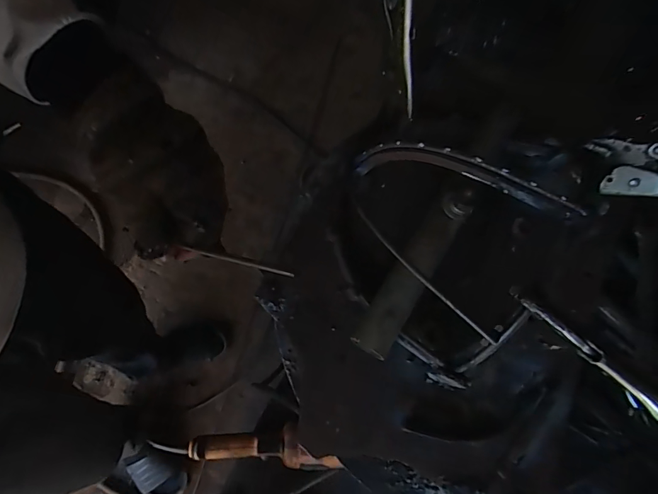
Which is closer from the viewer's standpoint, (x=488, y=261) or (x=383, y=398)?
(x=383, y=398)

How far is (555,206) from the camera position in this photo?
1.019 ft

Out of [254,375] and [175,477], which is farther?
[254,375]

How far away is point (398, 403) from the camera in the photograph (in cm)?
36.9

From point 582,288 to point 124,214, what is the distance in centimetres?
43.5

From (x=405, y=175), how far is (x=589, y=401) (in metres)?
0.279

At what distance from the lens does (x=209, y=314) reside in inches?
46.52

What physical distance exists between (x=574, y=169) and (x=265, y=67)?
4.724 feet

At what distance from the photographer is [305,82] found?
5.125ft

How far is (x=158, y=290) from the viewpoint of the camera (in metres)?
1.196

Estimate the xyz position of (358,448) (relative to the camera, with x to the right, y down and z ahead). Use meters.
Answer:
(0.025, 0.171, 0.359)

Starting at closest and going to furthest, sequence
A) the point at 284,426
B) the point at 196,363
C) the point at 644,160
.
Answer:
the point at 644,160 → the point at 284,426 → the point at 196,363

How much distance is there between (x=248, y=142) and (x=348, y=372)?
119.4cm

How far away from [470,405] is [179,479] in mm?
906

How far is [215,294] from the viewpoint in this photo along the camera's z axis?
3.915 ft

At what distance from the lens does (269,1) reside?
1.763m

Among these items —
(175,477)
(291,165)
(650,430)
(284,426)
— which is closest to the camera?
(650,430)

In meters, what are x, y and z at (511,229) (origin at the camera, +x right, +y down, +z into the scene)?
(0.185, -0.018, 0.429)

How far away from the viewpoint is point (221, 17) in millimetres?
1518

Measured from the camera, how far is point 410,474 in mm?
368

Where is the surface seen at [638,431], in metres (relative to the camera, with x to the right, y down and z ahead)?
(0.295, 0.176, 0.404)

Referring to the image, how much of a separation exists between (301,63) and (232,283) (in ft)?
2.826

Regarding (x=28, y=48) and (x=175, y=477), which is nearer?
(x=28, y=48)
